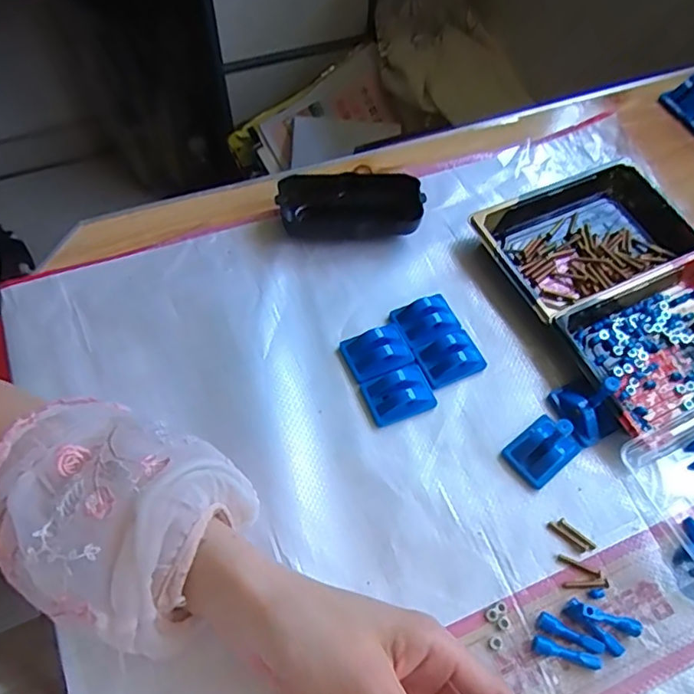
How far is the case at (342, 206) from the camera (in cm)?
44.1
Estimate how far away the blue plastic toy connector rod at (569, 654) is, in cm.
31.8
